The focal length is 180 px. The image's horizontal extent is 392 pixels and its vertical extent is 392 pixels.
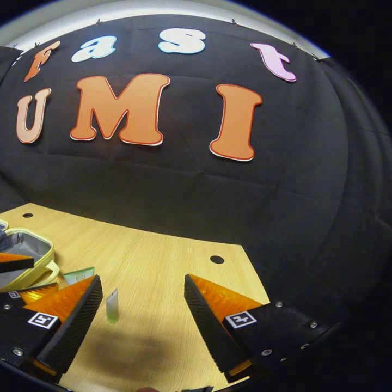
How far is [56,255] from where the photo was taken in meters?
0.371

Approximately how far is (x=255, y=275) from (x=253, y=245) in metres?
0.199

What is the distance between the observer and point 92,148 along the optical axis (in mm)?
533

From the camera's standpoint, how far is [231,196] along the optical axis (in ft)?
2.049

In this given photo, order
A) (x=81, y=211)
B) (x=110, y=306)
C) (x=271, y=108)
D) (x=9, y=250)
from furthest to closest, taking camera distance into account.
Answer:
(x=81, y=211), (x=271, y=108), (x=9, y=250), (x=110, y=306)

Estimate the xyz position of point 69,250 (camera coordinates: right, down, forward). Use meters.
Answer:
(-0.387, 0.203, 0.420)

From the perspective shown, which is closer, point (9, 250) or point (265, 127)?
point (9, 250)

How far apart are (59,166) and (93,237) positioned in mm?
371

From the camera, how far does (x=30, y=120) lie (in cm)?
45.6

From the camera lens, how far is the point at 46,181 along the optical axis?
563 mm

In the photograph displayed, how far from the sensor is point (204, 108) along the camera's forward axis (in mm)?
515

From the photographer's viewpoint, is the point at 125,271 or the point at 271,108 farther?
the point at 271,108

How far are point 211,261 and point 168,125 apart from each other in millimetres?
529

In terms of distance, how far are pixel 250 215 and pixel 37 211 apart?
0.952 metres

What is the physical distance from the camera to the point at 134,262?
47.2 centimetres

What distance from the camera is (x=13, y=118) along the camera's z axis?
16.86 inches

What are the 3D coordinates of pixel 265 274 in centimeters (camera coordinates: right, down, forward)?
(39.0, 43.5, 76.2)

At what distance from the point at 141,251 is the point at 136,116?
52.0 centimetres

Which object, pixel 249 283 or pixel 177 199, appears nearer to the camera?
pixel 249 283

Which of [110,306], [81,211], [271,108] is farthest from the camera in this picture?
[81,211]

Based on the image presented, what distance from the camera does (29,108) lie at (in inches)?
17.14

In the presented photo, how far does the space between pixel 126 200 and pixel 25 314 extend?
2.019 ft

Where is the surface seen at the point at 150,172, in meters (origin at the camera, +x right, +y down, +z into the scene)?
(-0.153, -0.091, 0.581)
